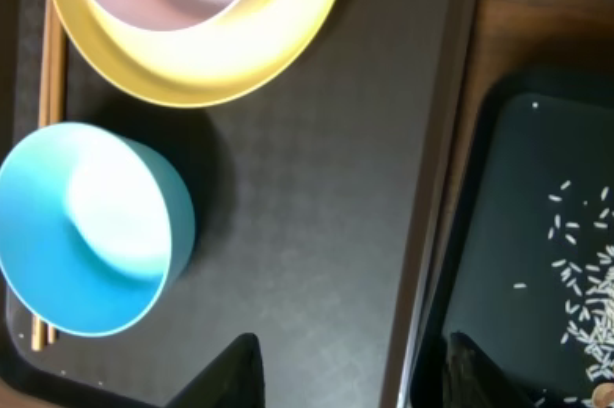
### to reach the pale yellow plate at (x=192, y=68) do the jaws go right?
No

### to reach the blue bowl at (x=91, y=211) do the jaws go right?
No

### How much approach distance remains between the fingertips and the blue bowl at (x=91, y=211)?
220 millimetres

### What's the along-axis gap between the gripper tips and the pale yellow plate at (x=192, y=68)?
228 millimetres

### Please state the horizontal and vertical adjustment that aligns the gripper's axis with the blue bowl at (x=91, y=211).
166 millimetres left, then 76 millimetres down

